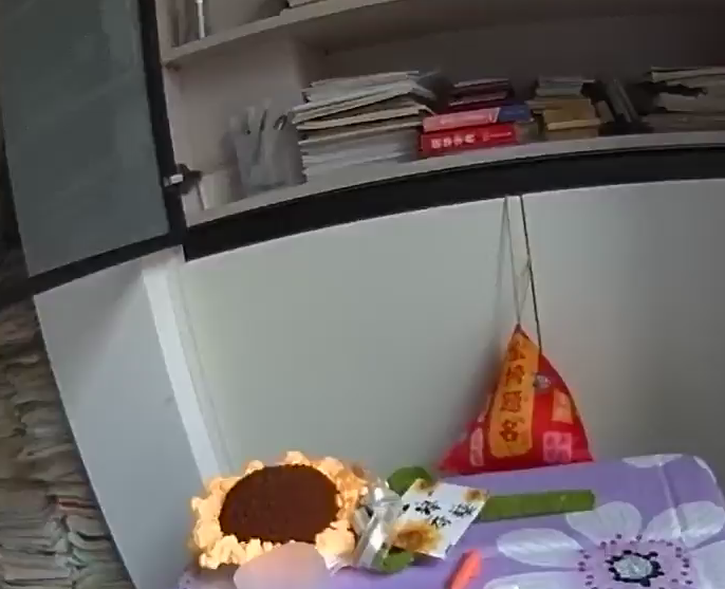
(1) Please report the distance between the lens and point (151,103).
Solution: 0.958 m
(2) Please report the distance between the lens and point (449,571).
Solution: 0.558 m
(3) Please report the distance between the lens and point (627,397).
Solution: 0.882 m
(4) Please report the distance between the lens and point (364,582).
Solution: 0.573 m
(5) Please report the distance between the lens and point (54,182).
Solution: 0.969 m
(6) Please report the distance between the lens and point (532,417).
Solution: 0.772 m
(7) Tell me if point (401,278) is nearer to the camera than 0.6 m. True or false?
Solution: false
